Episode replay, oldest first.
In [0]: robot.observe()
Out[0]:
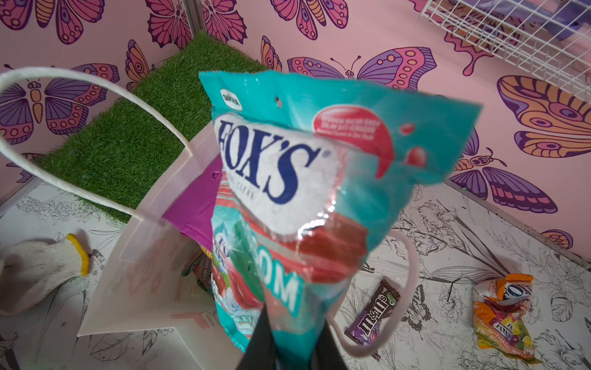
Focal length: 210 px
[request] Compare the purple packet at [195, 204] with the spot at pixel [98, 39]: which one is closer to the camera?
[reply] The purple packet at [195, 204].
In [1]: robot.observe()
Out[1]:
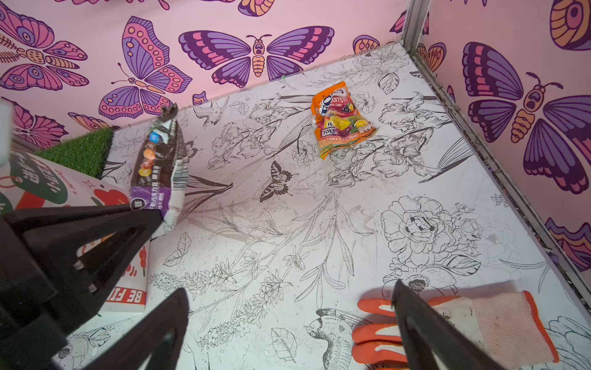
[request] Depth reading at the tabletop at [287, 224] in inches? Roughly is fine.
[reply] 15 inches.
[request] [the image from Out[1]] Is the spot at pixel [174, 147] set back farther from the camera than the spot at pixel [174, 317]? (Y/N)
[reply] Y.
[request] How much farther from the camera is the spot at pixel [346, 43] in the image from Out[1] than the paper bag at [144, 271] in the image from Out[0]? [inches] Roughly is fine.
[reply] 14 inches.
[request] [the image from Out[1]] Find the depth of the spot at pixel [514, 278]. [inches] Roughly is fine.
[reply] 11 inches.
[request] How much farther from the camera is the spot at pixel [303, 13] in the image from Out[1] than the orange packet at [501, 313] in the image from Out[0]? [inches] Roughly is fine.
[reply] 4 inches.
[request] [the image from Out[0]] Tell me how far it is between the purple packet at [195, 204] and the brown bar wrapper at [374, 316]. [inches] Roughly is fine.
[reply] 14 inches.
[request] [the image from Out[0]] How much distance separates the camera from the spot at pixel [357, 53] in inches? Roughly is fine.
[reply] 17 inches.
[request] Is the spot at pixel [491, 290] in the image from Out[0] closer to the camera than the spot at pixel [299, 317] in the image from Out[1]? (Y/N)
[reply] N.
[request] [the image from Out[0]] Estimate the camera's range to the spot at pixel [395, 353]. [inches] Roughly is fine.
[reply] 15 inches.
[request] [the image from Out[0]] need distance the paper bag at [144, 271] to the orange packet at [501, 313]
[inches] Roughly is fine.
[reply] 22 inches.
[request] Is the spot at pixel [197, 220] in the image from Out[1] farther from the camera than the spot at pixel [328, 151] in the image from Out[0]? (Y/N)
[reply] Y.
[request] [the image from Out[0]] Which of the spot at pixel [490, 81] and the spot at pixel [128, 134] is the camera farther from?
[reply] The spot at pixel [128, 134].
